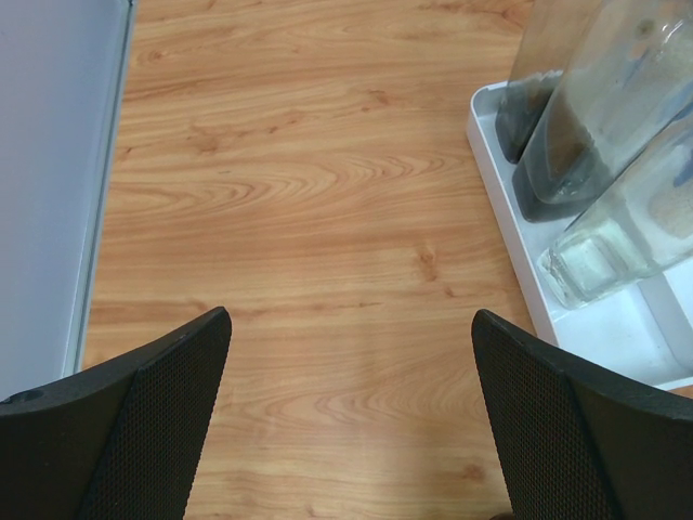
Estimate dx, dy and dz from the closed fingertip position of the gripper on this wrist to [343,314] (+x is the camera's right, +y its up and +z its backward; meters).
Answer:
(-0.008, -0.024, -0.219)

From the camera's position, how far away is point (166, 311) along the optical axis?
1.281 feet

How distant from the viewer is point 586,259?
274mm

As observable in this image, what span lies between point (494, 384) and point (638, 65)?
174 millimetres

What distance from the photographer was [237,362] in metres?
0.37

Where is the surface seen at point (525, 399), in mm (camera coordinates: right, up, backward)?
(42, -34, -104)

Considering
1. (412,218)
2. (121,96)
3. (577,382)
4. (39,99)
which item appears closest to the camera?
(577,382)

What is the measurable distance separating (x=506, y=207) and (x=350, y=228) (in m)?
0.14

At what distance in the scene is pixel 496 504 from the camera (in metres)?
0.31

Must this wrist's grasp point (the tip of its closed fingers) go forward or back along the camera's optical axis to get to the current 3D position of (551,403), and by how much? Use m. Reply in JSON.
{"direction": "back", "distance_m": 0.059}

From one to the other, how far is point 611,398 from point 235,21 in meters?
0.54

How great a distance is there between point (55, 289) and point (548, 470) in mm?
493

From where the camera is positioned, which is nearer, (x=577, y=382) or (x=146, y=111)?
(x=577, y=382)

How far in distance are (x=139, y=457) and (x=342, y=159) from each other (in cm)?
35.5

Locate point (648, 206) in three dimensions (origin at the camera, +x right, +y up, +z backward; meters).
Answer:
(0.141, 0.027, -0.200)

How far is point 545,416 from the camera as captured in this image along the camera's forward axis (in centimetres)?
9.4

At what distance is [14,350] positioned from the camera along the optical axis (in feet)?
1.27

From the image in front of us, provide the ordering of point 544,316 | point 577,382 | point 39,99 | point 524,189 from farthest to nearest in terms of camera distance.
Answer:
point 39,99, point 524,189, point 544,316, point 577,382

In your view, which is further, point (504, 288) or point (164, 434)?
point (504, 288)

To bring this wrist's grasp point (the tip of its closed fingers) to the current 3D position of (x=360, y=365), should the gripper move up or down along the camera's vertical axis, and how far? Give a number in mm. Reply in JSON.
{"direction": "down", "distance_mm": 65}

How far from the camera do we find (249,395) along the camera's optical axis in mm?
359

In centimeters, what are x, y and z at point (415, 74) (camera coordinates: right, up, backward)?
(6.3, 19.3, -42.9)

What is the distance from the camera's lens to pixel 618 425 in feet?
0.22

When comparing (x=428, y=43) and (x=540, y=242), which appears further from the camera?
(x=428, y=43)

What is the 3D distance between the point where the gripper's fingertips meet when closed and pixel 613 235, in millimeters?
172

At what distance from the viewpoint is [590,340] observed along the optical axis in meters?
0.33

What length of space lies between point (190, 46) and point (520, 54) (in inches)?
14.38
